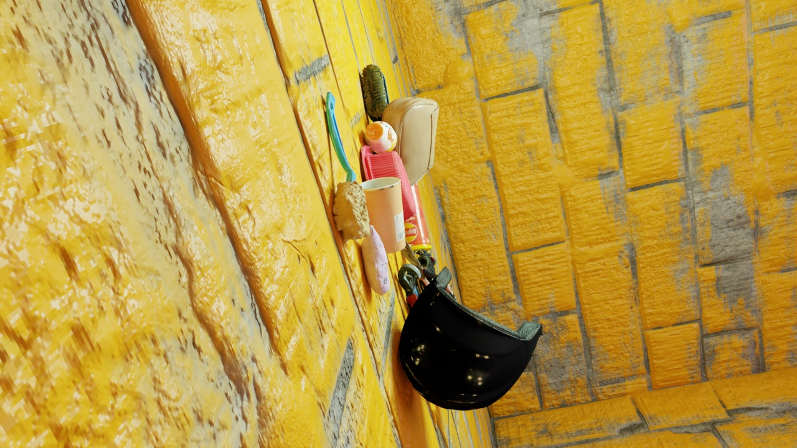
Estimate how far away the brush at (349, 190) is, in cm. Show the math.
Edges: (329, 92), (355, 240)
Physical span parallel to the image plane ≈ 22.2 cm
Span in pixels = sqrt((355 - 329)^2 + (240 - 92)^2) = 150 px
Focal length ≈ 570 px
Distance = focal length * physical span / span in pixels = 570 * 22.2 / 150 = 84.4 cm
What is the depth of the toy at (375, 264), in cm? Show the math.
Edges: (370, 225), (382, 294)
Physical span parallel to the image plane ≈ 11.3 cm
Span in pixels = sqrt((382 - 370)^2 + (294 - 225)^2) = 70 px
Distance = focal length * physical span / span in pixels = 570 * 11.3 / 70 = 92.0 cm
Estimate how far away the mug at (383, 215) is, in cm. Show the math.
Edges: (379, 178), (397, 252)
Physical span parallel to the image plane ≈ 13.4 cm
Span in pixels = sqrt((397 - 379)^2 + (252 - 178)^2) = 76 px
Distance = focal length * physical span / span in pixels = 570 * 13.4 / 76 = 100.5 cm
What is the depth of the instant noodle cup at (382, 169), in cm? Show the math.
Edges: (362, 146), (414, 215)
Physical span parallel to the image plane ≈ 17.3 cm
Span in pixels = sqrt((414 - 362)^2 + (215 - 146)^2) = 86 px
Distance = focal length * physical span / span in pixels = 570 * 17.3 / 86 = 114.7 cm
